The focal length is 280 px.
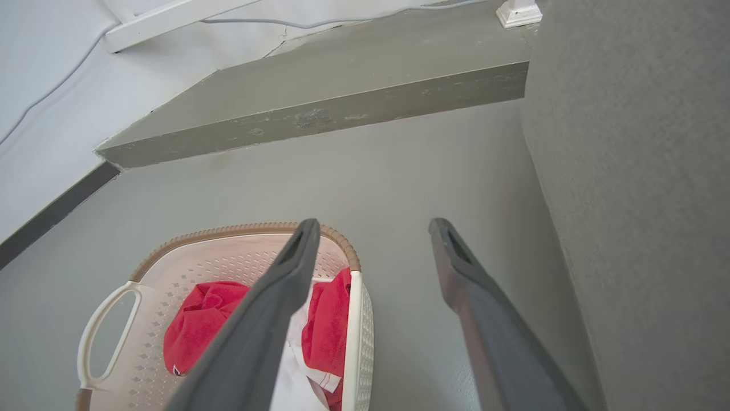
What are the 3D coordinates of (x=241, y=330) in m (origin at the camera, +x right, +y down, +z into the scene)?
(-0.029, 0.029, 0.065)

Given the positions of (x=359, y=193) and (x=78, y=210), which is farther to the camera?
(x=78, y=210)

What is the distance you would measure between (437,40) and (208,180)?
0.561m

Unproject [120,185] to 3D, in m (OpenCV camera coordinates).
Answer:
(-0.632, -0.048, 0.696)

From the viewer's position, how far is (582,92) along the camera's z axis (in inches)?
7.40

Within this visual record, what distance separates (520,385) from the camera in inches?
2.19

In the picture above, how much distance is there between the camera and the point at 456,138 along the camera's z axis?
483 mm

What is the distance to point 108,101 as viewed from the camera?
0.639 m

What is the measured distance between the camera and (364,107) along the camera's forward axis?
0.536 m

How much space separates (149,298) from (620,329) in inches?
17.23

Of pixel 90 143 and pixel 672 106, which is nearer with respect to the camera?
pixel 672 106

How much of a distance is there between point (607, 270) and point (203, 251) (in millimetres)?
393

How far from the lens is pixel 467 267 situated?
82 mm

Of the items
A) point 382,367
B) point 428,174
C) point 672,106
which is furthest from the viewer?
point 428,174

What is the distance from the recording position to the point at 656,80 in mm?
131

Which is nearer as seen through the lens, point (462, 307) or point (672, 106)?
point (462, 307)

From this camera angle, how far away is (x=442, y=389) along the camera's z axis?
0.293 m

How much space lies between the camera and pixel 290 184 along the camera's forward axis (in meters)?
0.530

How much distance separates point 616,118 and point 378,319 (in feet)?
0.988

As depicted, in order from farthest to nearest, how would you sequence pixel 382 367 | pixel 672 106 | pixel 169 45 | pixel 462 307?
pixel 169 45 → pixel 382 367 → pixel 672 106 → pixel 462 307

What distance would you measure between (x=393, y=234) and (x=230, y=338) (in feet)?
1.166

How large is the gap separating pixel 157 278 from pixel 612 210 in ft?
1.446

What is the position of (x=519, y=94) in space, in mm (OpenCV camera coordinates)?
(270, -194, 490)
